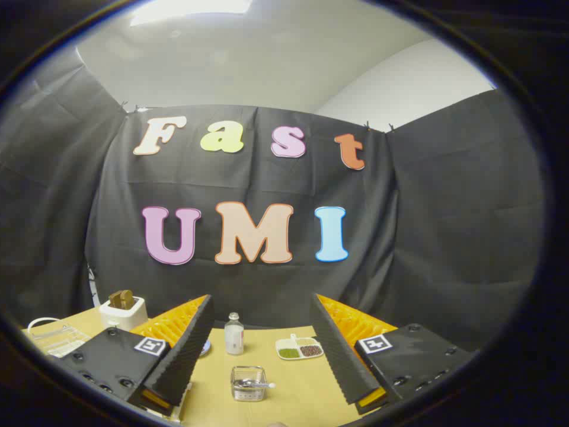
closer one (the spot at <220, 259>, the white divided dish at <300, 348>)	The white divided dish at <300, 348>
the spot at <191, 90> z distance from camera	176 centimeters
3D dist the white toaster at <121, 315> to the white divided dish at <300, 348>	61 centimeters
camera range to the white toaster at <121, 315>	34 centimeters
viewer distance to the spot at <268, 323>	77 centimeters
distance from camera to the spot at <349, 172>	107 centimeters
farthest of the spot at <251, 252> and the spot at <403, 112>	The spot at <403, 112>
est. distance the spot at <220, 259> to the spot at <268, 323>	42 centimeters
